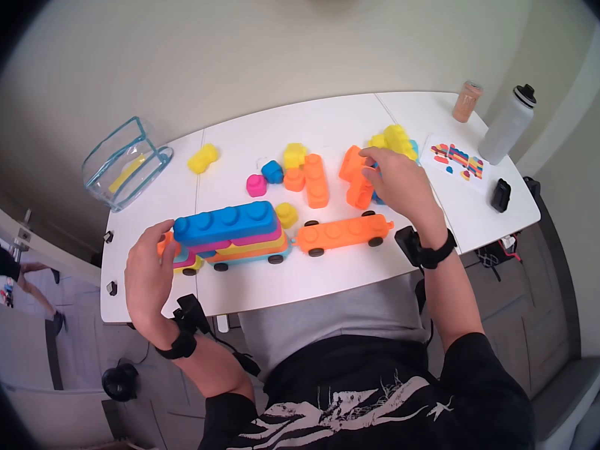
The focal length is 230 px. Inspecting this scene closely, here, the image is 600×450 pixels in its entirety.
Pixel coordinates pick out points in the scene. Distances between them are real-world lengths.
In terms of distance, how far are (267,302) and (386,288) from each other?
278mm

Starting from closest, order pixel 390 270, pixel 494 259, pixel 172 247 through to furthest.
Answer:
1. pixel 172 247
2. pixel 390 270
3. pixel 494 259

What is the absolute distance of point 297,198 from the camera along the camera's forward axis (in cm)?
53.5

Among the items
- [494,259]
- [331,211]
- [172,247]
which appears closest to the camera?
[172,247]

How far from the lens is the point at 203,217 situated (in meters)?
0.341

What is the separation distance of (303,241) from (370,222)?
0.140 metres

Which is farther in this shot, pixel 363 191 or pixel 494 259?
pixel 494 259

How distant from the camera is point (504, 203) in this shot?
0.429 m

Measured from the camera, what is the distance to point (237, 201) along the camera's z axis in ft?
1.822

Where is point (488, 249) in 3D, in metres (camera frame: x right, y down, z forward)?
(1.087, 0.138, 0.998)

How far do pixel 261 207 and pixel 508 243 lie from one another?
1.342 metres

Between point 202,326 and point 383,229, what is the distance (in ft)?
1.257

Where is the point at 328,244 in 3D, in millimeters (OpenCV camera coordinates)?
(56, 37, 447)

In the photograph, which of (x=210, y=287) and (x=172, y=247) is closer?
(x=172, y=247)

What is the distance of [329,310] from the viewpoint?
1.603 feet

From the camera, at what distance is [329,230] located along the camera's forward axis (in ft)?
1.458

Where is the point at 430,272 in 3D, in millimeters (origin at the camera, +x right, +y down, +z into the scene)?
(199, 74, 308)

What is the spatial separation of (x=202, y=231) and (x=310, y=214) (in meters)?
0.251

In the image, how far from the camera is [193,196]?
0.571 meters

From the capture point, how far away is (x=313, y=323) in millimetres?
465

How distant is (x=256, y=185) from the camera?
1.709 feet

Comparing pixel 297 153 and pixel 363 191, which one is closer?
pixel 363 191

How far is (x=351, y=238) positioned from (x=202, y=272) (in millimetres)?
333
